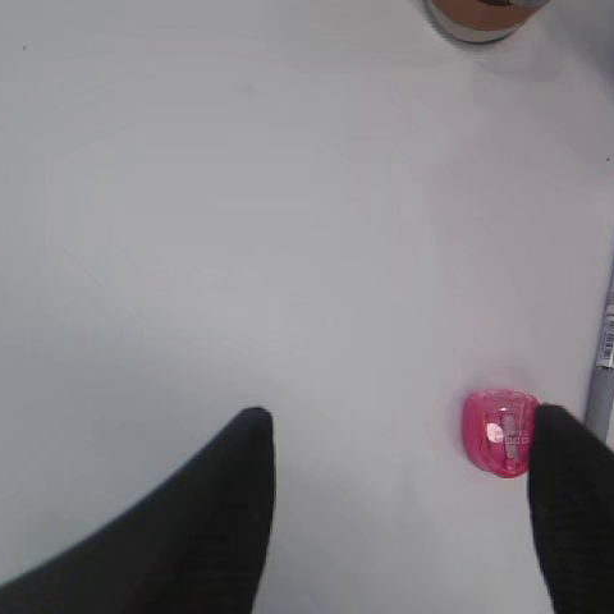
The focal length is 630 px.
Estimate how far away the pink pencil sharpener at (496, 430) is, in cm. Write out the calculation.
Real span ≈ 3.9 cm
Endpoints: (489, 471), (504, 390)
Span in the image = sqrt((504 - 489)^2 + (471 - 390)^2) = 82 px
Distance = focal length * real span / span in the image = 630 * 3.9 / 82 = 30.0 cm
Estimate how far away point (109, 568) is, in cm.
6.9
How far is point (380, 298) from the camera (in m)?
0.306
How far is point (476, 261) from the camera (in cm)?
32.5
